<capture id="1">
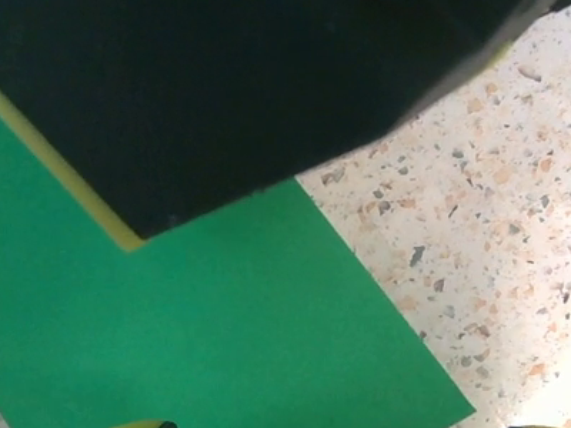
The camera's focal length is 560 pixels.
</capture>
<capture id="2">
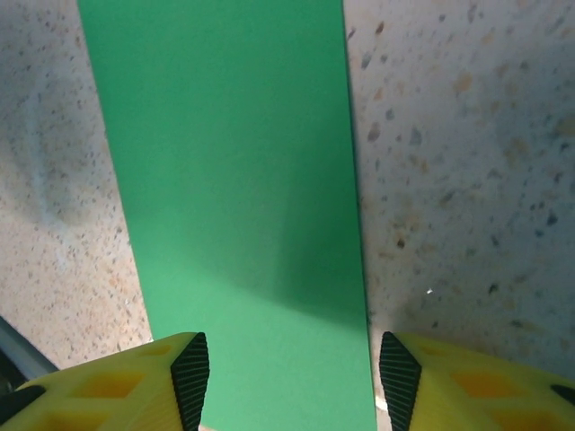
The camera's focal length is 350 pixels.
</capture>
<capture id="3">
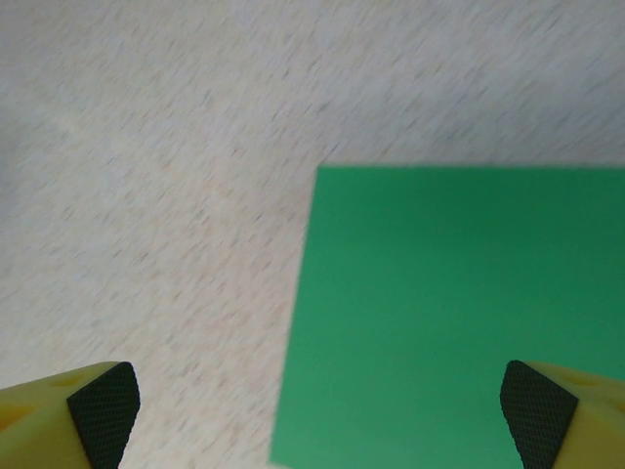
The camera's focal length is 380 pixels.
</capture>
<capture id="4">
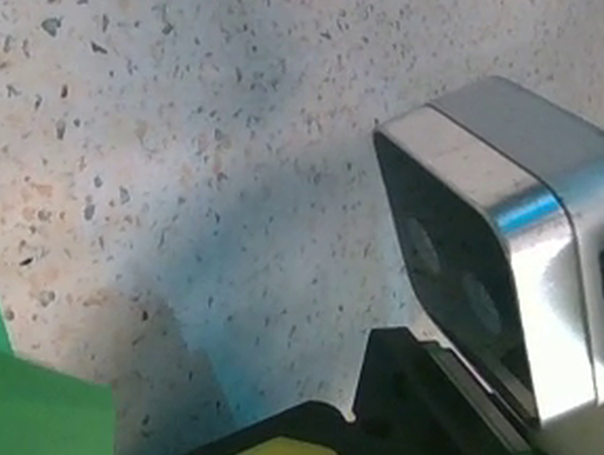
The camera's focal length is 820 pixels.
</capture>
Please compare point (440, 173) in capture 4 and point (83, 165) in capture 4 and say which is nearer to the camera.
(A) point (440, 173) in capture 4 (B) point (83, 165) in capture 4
A
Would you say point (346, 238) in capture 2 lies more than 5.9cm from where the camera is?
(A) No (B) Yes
B
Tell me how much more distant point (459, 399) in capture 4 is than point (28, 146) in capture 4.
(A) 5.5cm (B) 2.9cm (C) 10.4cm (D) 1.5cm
B
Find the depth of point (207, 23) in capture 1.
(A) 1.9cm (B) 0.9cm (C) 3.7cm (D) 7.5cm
C
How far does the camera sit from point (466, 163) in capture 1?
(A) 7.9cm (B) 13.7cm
B
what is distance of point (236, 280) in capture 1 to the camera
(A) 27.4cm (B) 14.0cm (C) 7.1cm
B
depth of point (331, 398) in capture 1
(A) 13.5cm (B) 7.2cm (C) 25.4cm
A
